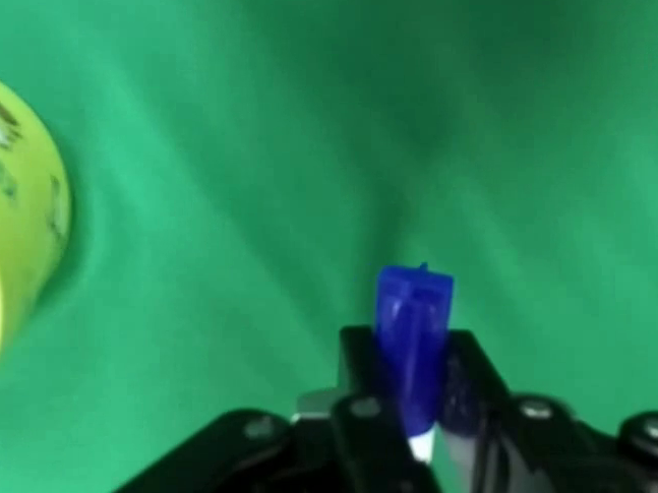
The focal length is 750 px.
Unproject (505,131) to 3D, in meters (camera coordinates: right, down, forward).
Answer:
(0.057, -0.037, 0.250)

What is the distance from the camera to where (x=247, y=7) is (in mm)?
227

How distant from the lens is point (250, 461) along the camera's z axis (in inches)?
4.30

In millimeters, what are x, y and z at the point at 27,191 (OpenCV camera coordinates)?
(-73, -13, 179)

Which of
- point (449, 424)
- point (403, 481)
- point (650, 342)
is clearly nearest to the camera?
point (403, 481)

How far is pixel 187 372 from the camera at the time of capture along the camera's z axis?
0.256 metres

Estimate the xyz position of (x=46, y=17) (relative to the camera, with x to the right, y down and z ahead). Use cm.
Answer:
(-8.3, -6.7, 21.8)

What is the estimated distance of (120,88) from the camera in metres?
0.227

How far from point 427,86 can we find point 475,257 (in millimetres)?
61

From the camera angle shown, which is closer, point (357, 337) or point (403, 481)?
point (403, 481)

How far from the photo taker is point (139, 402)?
10.08 inches

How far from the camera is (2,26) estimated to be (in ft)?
0.712

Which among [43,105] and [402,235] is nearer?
[43,105]

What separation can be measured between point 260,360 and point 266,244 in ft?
0.138

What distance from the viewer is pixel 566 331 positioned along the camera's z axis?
27.4 cm

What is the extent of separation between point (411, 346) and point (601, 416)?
6.34 inches

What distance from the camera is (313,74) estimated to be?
0.236 m

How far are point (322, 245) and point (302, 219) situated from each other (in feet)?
0.038

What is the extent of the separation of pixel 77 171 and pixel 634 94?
0.592 feet

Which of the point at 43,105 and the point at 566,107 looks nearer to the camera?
the point at 43,105

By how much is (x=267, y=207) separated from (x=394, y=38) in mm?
66

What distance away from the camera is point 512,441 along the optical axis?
11.9cm

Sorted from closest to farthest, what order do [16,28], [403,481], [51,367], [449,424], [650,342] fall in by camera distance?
[403,481], [449,424], [16,28], [51,367], [650,342]
